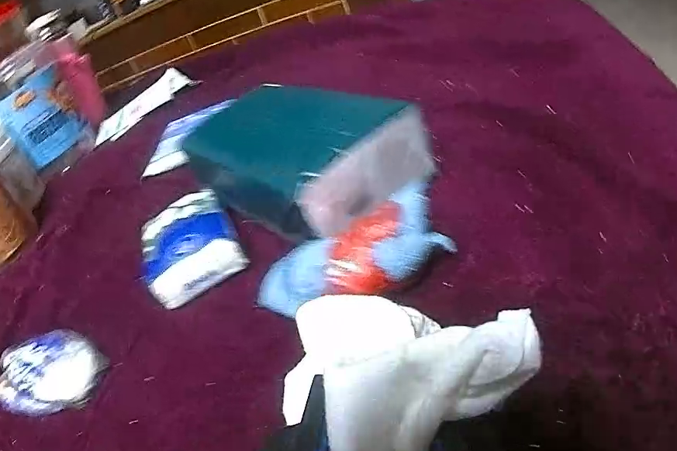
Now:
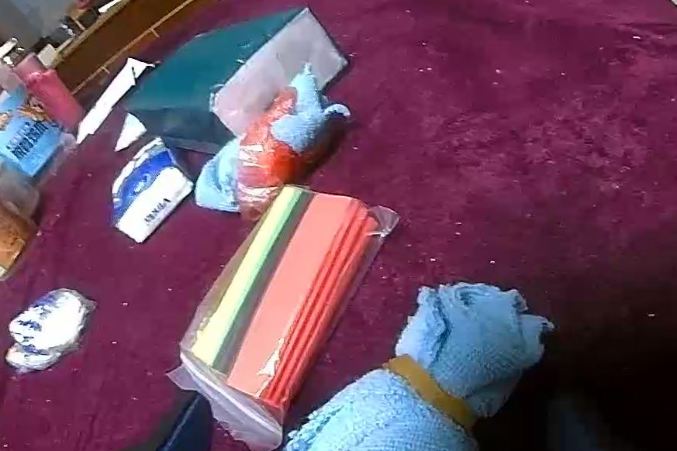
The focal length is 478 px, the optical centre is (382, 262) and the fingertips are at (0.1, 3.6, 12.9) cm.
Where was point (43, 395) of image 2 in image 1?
[34, 446]
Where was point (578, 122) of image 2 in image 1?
out of view
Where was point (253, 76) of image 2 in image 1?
[348, 172]
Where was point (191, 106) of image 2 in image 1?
[268, 183]
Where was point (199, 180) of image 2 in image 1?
[268, 276]
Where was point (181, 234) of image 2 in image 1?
[225, 322]
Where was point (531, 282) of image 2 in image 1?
out of view
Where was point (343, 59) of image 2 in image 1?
[435, 167]
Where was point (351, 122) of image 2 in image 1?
[447, 254]
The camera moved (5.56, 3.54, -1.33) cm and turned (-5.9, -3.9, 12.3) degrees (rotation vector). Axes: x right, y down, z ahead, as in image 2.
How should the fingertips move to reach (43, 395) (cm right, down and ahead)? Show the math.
Same point in image 1: (34, 446)
Lens distortion: too large to triangulate
Estimated depth ≈ 23.7 cm
Right of the camera ≈ -21.3 cm
Down from the camera ≈ 8.4 cm
From the fingertips = (right, down, depth) − fingertips = (-21.3, 8.4, 23.7) − (0.1, 3.6, 12.9) = (-21.4, 4.8, 10.8) cm
Between the fingers? no
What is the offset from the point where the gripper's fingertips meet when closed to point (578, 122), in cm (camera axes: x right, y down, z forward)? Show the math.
Same point in image 1: out of view, so can't triangulate
Estimated depth ≈ 17.0 cm
Right of the camera ≈ 7.7 cm
Down from the camera ≈ -5.5 cm
From the fingertips = (right, down, depth) − fingertips = (7.7, -5.5, 17.0) − (0.1, 3.6, 12.9) = (7.6, -9.1, 4.1) cm
Between the fingers? no
